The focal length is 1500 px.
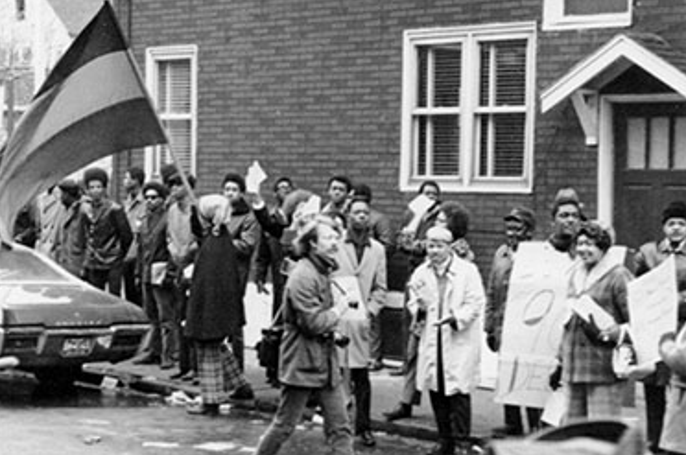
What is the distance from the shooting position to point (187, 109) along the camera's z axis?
16.7 meters

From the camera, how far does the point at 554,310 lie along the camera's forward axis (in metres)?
9.96

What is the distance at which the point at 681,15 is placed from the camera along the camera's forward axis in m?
12.6

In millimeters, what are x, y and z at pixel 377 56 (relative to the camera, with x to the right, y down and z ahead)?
(328, -1670, 14755)

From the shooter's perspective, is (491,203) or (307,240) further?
(491,203)

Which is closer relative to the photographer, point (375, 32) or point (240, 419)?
point (240, 419)

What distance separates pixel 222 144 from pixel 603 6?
4635 millimetres

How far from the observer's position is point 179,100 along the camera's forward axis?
16.8 metres

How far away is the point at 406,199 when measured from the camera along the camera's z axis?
14.5 metres

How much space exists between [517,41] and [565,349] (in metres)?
5.30

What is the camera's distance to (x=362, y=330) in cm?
1007

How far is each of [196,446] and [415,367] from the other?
1.78m

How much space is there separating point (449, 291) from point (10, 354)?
3.68m

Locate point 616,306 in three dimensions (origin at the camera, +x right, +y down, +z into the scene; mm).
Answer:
(1645, 480, 9155)

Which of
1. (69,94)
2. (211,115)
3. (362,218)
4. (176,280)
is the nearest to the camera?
(69,94)

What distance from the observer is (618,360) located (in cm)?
876

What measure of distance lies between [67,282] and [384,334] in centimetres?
312

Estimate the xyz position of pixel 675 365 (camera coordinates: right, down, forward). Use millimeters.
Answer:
(1679, 701, 7694)

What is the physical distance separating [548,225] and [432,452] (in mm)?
3667

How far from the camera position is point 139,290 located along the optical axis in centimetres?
1489

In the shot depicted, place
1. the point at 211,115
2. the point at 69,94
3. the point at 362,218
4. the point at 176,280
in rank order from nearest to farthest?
the point at 69,94
the point at 362,218
the point at 176,280
the point at 211,115

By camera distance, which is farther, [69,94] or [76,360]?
[76,360]

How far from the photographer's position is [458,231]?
11.2 metres
